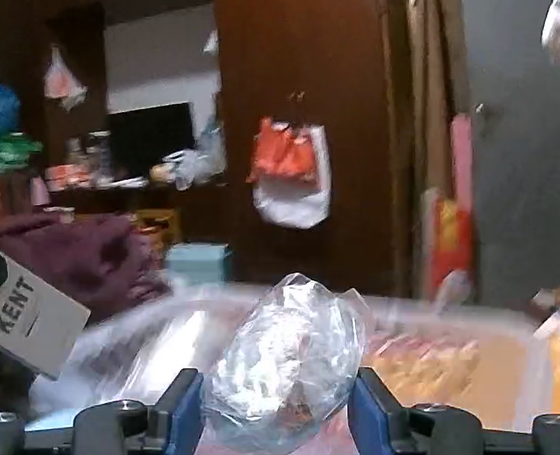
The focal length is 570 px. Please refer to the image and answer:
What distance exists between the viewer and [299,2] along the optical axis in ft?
7.885

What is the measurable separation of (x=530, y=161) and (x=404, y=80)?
0.694 m

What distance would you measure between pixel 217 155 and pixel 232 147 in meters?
0.203

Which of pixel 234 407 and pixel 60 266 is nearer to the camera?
pixel 234 407

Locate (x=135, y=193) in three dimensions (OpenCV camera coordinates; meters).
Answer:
(-0.775, -0.182, 2.982)

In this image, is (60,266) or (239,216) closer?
(60,266)

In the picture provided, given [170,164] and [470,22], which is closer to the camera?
[470,22]

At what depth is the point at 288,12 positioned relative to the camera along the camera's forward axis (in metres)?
2.433

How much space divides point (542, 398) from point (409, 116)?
2424mm

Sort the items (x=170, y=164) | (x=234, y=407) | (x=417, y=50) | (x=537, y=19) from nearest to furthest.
(x=234, y=407)
(x=537, y=19)
(x=417, y=50)
(x=170, y=164)

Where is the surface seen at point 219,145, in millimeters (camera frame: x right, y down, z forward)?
(-310, -416, 2874)

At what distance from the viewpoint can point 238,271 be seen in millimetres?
2739

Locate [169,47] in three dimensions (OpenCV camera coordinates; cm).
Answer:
(-66.5, -108.9, 327.8)

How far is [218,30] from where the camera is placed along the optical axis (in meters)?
2.587

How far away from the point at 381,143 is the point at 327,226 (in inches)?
17.50

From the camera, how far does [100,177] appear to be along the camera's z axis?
314.3 cm

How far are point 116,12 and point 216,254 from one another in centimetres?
164.0

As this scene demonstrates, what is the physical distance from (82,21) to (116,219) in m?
2.507

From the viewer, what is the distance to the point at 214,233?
2818 mm

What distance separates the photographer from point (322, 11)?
2.372 meters

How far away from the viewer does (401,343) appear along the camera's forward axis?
1.278 feet

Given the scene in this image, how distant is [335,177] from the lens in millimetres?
2489

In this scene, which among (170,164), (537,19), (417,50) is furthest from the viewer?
(170,164)
